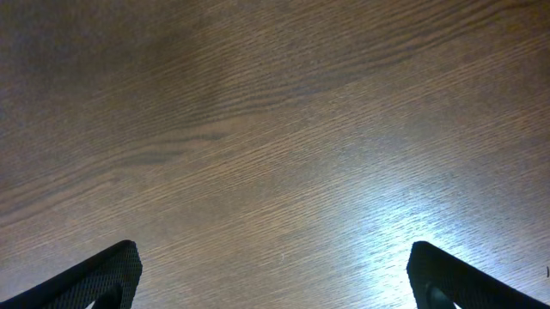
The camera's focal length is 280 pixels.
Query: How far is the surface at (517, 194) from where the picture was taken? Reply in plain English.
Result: The camera is separated from the surface at (517, 194) by 239 millimetres.
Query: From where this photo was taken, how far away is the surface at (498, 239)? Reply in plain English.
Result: The surface at (498, 239) has a depth from the camera of 244 millimetres.
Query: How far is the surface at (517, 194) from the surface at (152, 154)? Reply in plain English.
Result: Between the surface at (517, 194) and the surface at (152, 154), the distance is 317 millimetres.
